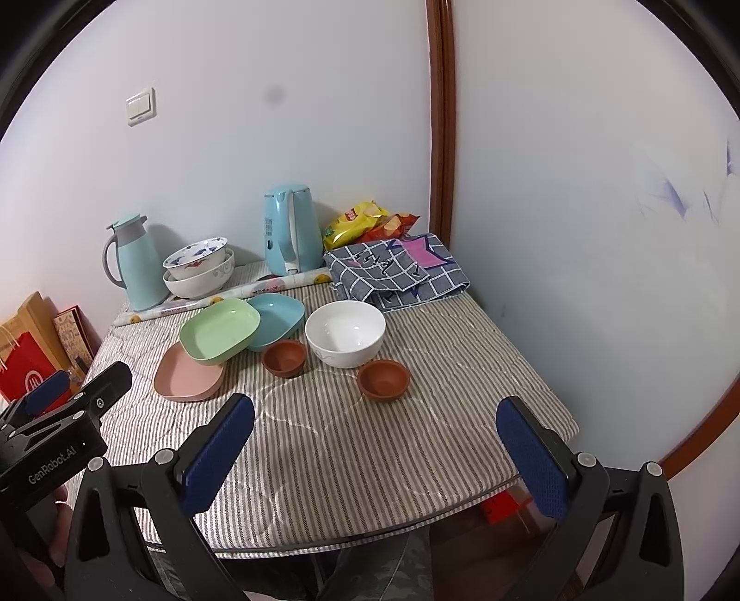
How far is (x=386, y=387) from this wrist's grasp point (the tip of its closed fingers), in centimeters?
27.7

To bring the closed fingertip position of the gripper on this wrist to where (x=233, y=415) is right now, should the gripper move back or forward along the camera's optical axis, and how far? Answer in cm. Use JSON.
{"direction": "back", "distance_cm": 3.9}

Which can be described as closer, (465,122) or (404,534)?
(404,534)

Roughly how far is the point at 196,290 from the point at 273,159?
374 millimetres

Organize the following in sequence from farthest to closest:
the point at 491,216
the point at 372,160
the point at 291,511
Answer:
the point at 372,160 → the point at 491,216 → the point at 291,511

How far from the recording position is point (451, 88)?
56.3 cm

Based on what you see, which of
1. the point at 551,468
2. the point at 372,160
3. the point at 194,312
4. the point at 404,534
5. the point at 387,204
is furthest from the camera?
the point at 387,204

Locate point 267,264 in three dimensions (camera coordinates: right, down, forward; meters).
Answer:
(-0.269, -0.124, 0.659)

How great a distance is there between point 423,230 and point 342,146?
0.363 m

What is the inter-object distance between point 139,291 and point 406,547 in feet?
2.589

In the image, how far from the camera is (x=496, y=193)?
57.6 cm

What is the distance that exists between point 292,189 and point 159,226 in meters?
0.415

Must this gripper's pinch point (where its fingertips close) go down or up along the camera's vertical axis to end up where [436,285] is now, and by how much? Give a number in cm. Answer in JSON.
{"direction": "up", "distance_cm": 9.7}

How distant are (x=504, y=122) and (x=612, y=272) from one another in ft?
1.257

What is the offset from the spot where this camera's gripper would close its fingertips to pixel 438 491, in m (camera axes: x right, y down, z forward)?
(0.071, 0.168, 0.149)

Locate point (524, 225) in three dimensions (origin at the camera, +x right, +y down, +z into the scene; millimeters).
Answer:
(311, -188, 520)

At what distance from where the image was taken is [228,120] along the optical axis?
51.3cm

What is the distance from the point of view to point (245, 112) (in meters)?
0.516

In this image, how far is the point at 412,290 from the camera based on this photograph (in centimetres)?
57.6

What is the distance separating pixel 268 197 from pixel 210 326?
0.309 meters

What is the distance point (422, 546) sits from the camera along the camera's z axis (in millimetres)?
334

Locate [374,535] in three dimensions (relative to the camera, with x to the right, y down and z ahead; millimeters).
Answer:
(-2, 275, 277)

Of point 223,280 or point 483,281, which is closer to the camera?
point 223,280

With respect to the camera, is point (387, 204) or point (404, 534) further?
point (387, 204)

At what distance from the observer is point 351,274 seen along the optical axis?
538 mm

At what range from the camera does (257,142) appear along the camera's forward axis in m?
0.573

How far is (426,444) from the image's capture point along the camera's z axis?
32.9 cm
